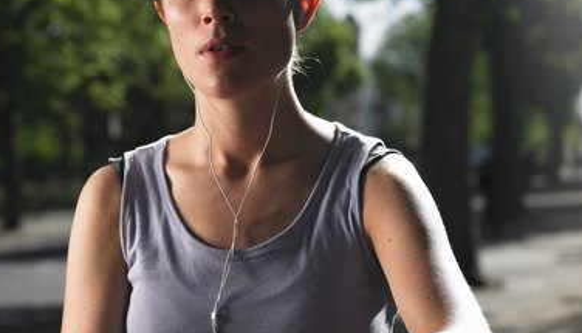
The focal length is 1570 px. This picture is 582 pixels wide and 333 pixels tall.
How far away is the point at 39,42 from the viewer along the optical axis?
1281 inches

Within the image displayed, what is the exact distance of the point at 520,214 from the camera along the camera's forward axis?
36206 millimetres

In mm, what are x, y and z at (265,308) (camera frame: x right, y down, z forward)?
(-31, 171, 1883)

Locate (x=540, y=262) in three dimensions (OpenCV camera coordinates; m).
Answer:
(3.59, 1.38, 22.85)

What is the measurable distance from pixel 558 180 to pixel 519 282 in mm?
57911

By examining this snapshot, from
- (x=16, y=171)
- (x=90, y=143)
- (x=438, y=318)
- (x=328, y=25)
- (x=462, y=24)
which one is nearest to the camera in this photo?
(x=438, y=318)

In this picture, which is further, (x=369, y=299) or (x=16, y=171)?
(x=16, y=171)

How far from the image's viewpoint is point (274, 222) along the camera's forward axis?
1932 mm

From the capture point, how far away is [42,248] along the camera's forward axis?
96.2ft

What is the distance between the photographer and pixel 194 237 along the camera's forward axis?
76.2 inches

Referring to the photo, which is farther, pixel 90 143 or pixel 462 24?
pixel 90 143

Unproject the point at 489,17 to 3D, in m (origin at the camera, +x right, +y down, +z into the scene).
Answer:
(4.51, -3.38, 35.88)

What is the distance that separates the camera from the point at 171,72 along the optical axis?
49652 mm

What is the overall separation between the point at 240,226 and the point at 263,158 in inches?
4.0

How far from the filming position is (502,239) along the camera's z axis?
2946cm

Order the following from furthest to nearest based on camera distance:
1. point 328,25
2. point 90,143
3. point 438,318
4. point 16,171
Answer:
point 90,143 → point 328,25 → point 16,171 → point 438,318

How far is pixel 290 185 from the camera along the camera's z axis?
1959 mm

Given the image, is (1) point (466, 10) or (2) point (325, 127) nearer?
(2) point (325, 127)

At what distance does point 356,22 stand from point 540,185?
5007cm

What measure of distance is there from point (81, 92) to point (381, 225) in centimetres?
4272

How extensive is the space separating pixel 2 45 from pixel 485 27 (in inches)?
547

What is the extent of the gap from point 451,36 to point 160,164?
16960 millimetres

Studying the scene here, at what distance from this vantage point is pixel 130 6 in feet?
125
